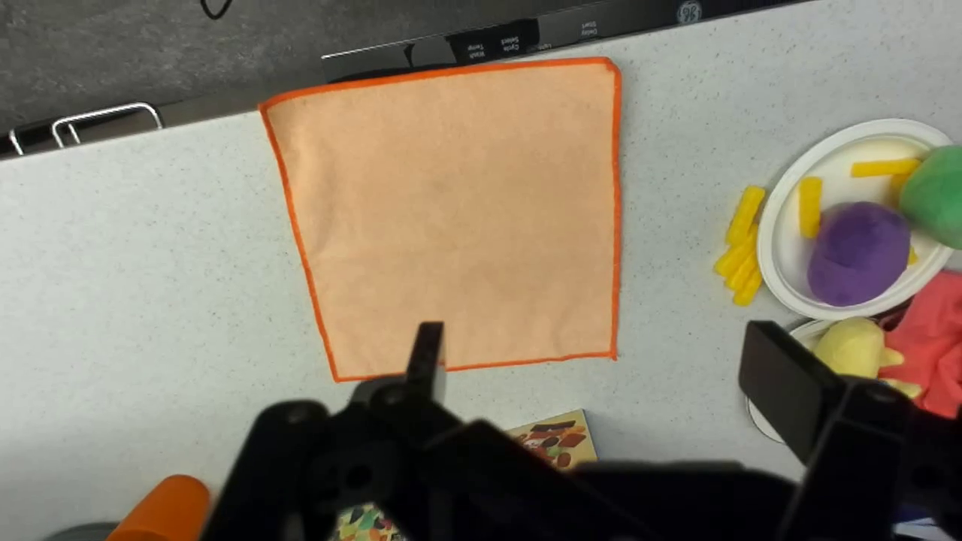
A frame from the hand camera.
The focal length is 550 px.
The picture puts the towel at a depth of 18.7 in.
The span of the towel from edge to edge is 11.1 in.
